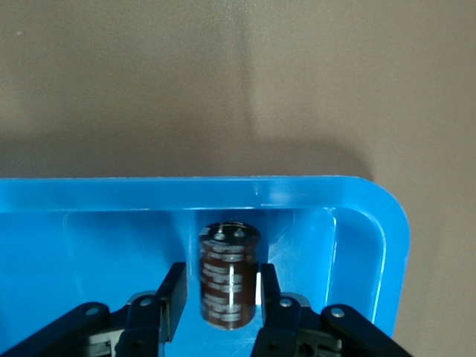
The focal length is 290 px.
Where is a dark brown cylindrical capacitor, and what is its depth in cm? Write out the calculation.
Location: (228, 265)
Opposite edges: (229, 222), (229, 329)
Size in pixels = 329 − 222 = 107 px
Physical size ≈ 5.2 cm
Distance = focal length × physical size ÷ size in pixels = 290 × 5.2 ÷ 107 = 14.1 cm
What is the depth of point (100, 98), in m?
0.137
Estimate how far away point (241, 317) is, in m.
0.140
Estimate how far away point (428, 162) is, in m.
0.156
